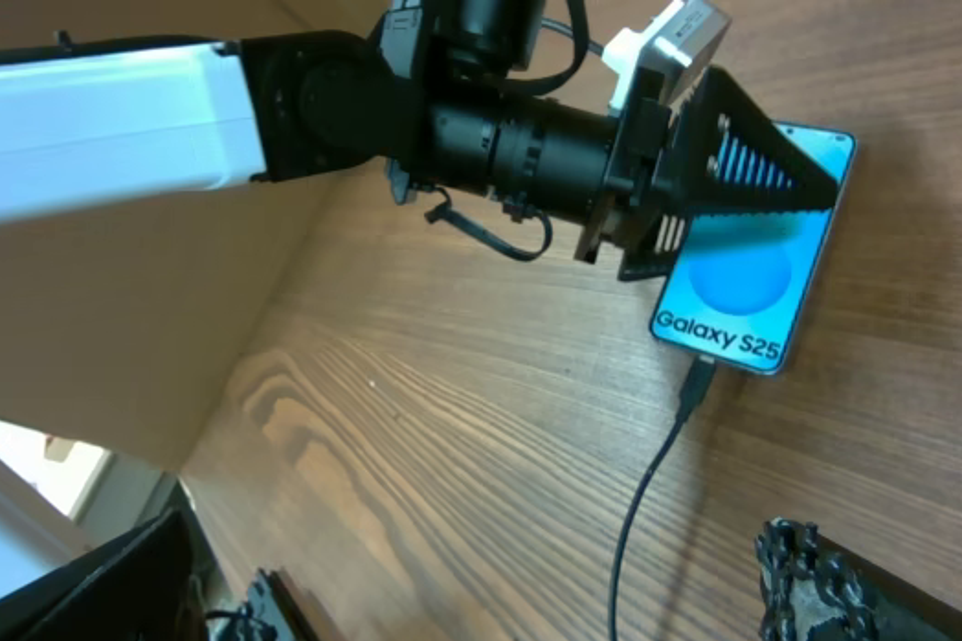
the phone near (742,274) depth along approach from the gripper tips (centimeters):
24.2
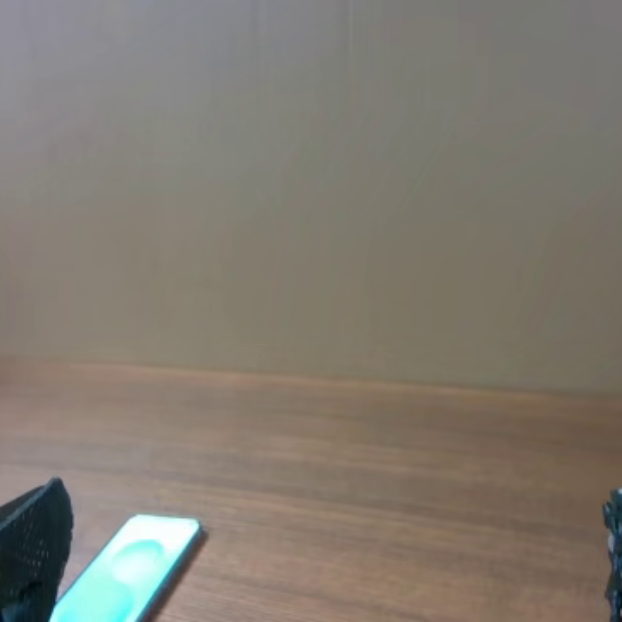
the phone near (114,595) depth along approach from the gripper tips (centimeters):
19.8
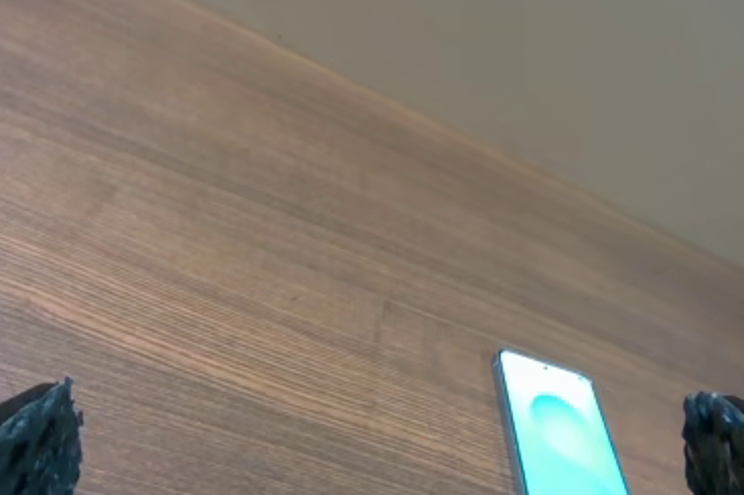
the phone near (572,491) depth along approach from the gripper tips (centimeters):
16.1
